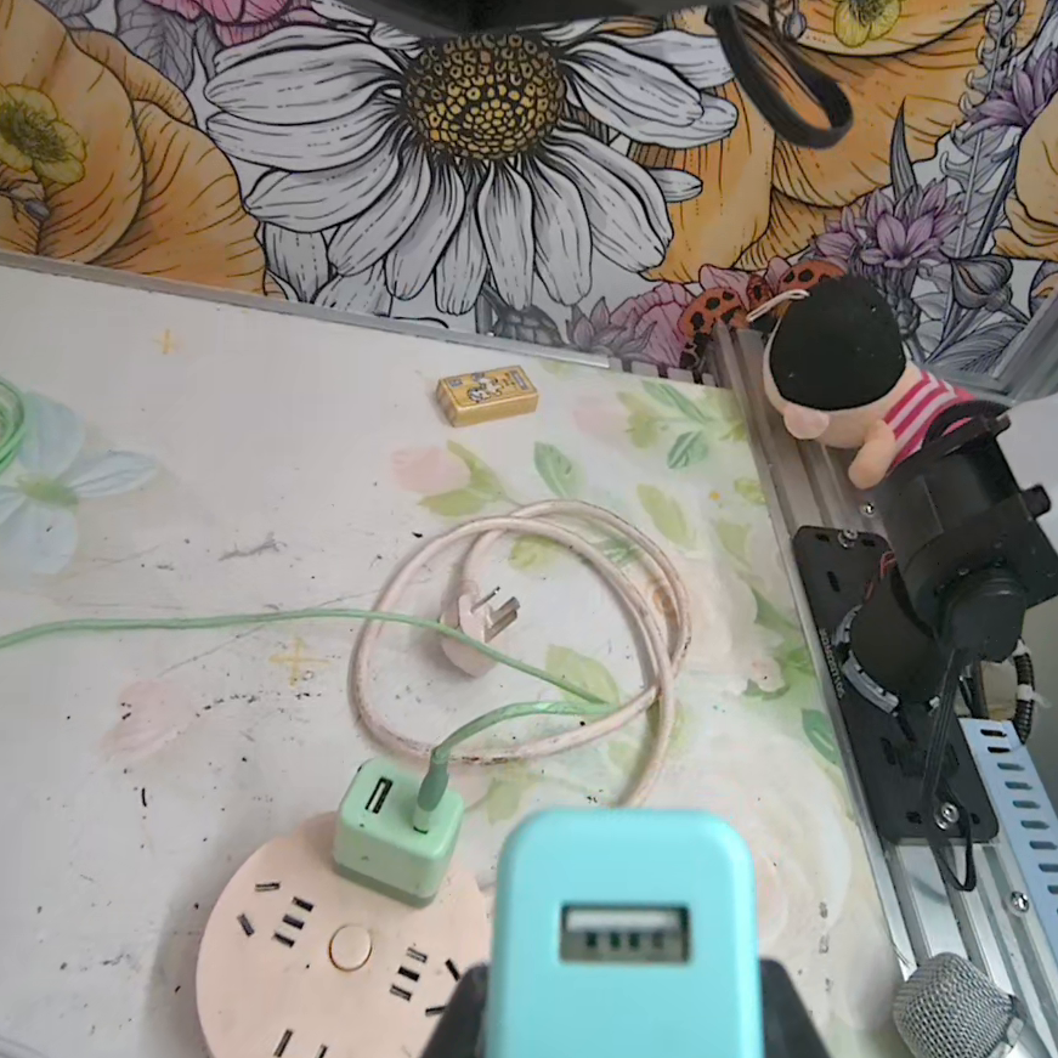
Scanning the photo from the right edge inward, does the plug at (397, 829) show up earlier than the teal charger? no
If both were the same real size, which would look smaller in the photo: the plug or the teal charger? the plug
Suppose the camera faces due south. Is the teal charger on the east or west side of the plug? west
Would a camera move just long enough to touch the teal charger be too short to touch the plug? yes
